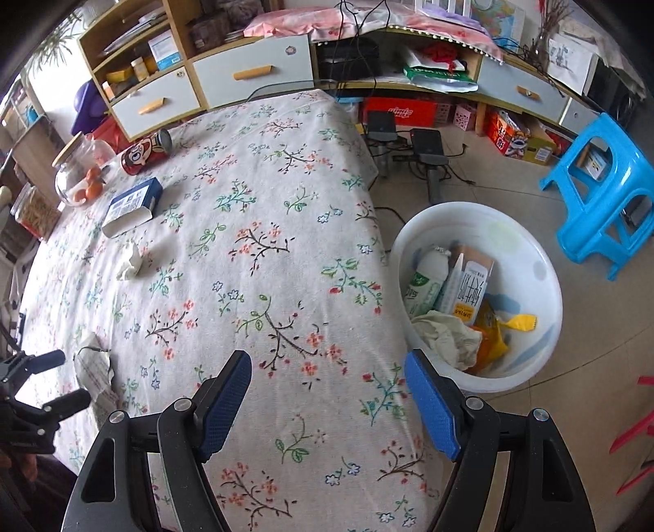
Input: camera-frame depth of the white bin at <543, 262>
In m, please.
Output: About 0.190 m.
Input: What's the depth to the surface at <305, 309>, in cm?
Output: About 18.0 cm.
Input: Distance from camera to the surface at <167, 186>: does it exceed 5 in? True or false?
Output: True.
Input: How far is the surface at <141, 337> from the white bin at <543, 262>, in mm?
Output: About 403 mm.
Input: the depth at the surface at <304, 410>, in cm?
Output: About 14.9 cm.
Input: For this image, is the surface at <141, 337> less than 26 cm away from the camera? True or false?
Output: True.
